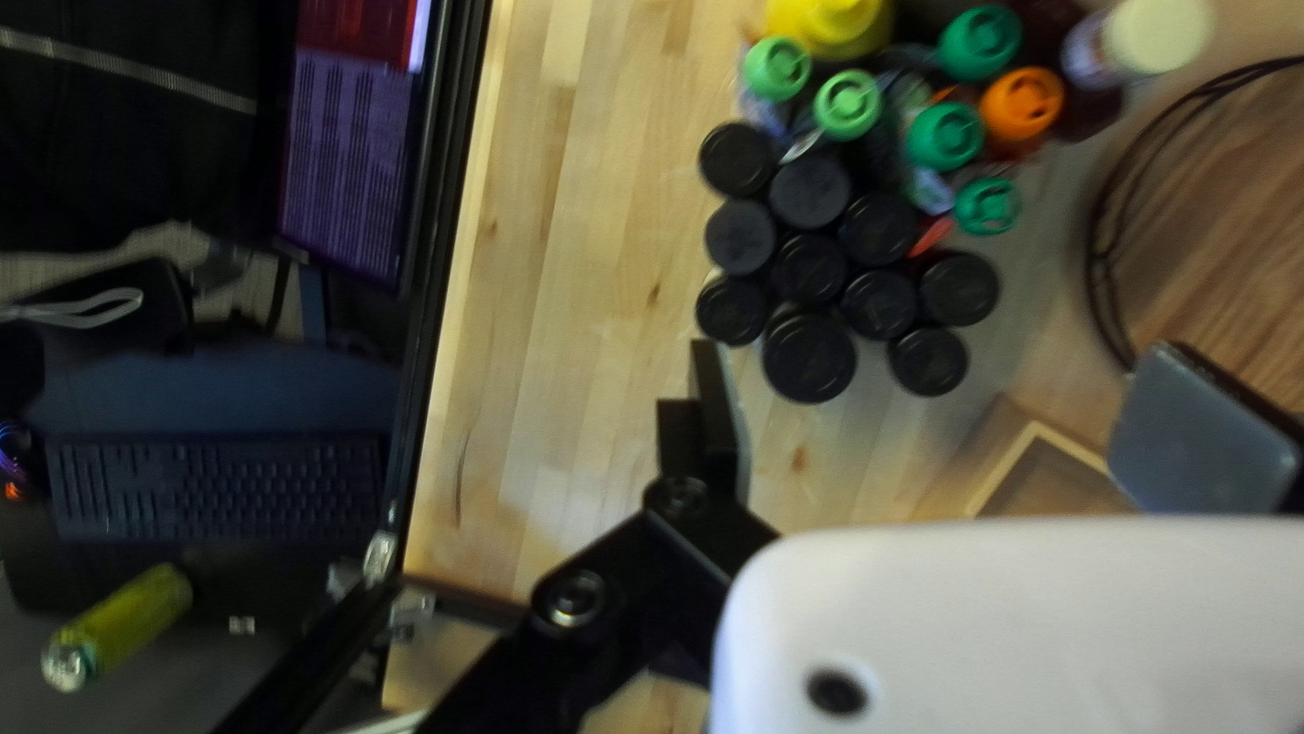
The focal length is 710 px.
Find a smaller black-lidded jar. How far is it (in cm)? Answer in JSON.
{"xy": [928, 361], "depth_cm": 42.5}
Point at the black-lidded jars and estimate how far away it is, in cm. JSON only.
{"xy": [811, 270], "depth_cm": 42.2}
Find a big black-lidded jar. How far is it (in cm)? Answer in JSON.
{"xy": [809, 355], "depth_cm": 41.7}
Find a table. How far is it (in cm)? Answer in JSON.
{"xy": [545, 341], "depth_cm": 56.9}
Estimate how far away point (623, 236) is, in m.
0.540
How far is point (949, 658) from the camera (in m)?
0.073
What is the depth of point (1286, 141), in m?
0.447
